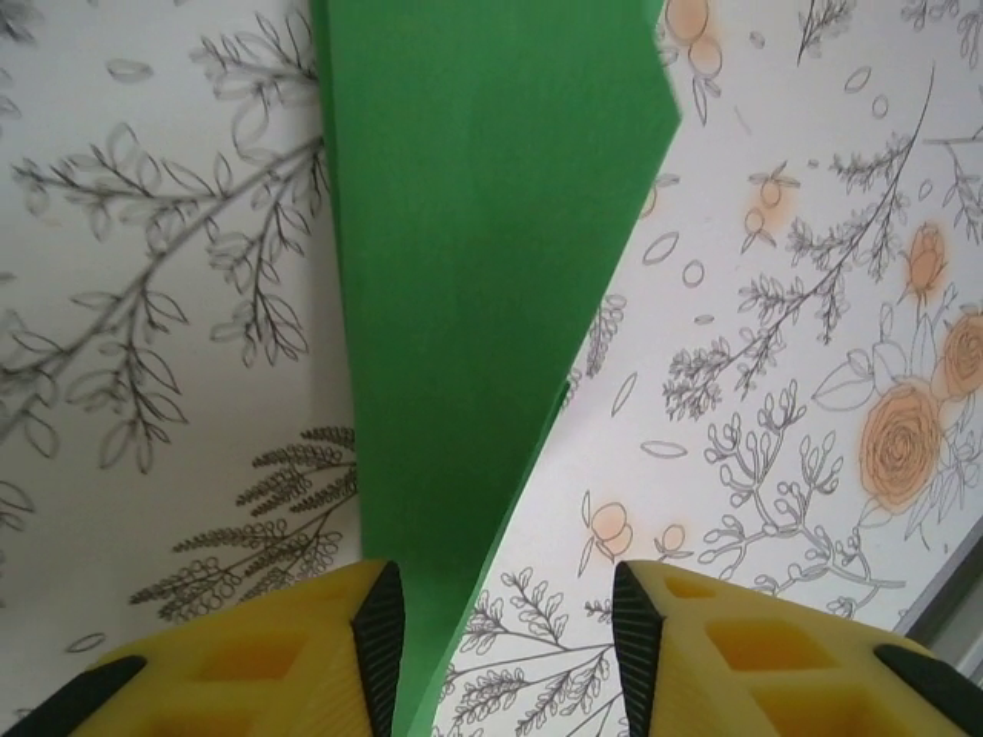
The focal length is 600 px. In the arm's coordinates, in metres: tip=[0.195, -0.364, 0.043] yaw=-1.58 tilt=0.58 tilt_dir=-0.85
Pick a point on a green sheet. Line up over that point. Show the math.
Green sheet: pixel (499, 129)
Where the gripper would land: (445, 533)
Offset right in the picture ≈ 0.012 m
Offset up in the picture ≈ 0.079 m
Picture right, in the arm's axes = (cos(yaw), sin(yaw)) = (cos(-1.58), sin(-1.58)) = (-0.009, -1.000)
Picture up, in the arm's axes = (-sin(yaw), cos(yaw)) = (1.000, -0.009)
Move = offset right × picture right + offset up × picture up = 0.012 × (-0.009, -1.000) + 0.079 × (1.000, -0.009) = (0.079, -0.013) m
Target = tip + move = (0.195, -0.364) + (0.079, -0.013) = (0.274, -0.377) m
Distance to move = √(0.079² + (-0.013)²) = 0.080 m
Lined up to begin with (within 0.02 m)? 0.080 ≥ 0.02, so no
